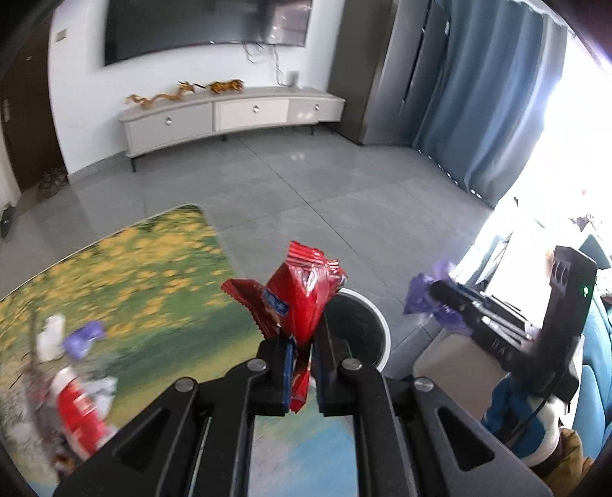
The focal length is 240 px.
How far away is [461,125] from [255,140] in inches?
75.07

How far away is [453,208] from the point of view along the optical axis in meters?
1.52

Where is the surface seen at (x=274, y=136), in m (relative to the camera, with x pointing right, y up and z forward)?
(-0.242, 1.020, 1.778)

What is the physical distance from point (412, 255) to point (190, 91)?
181.2 cm

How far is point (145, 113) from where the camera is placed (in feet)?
3.30

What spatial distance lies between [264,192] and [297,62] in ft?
4.63

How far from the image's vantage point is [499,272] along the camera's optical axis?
1.584 feet

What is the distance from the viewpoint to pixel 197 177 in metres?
1.25

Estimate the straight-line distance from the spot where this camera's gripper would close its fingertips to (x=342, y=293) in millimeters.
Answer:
442

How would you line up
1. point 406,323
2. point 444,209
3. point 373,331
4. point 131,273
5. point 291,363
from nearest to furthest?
point 291,363 → point 131,273 → point 373,331 → point 406,323 → point 444,209

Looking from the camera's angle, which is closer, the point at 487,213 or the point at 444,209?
the point at 444,209

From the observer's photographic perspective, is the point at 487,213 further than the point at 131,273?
Yes

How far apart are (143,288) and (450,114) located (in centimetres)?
260.7

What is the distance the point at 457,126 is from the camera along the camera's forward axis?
5.335 ft

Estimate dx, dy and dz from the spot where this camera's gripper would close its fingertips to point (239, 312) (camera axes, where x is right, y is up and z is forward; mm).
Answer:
(-76, -32, 141)

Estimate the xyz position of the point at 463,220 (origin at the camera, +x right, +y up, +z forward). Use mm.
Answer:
(1210, 281, 1452)

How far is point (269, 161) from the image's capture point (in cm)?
146.6

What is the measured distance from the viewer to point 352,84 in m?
1.64

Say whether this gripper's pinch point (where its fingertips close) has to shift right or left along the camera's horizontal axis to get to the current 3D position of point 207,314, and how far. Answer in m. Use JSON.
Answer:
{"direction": "left", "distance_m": 0.115}

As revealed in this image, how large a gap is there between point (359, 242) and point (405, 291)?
1.040ft

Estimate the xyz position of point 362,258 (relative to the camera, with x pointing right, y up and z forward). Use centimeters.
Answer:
(26.3, -0.2, 101.8)

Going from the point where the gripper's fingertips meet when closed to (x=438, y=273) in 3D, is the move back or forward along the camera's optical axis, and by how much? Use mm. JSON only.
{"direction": "forward", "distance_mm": 74}

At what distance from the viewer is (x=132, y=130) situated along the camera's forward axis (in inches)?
40.19

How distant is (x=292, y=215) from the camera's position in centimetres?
113.1

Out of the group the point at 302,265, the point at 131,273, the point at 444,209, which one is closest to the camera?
the point at 302,265

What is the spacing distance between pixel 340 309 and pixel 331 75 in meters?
2.25

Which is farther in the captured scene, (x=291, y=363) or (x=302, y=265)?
(x=302, y=265)
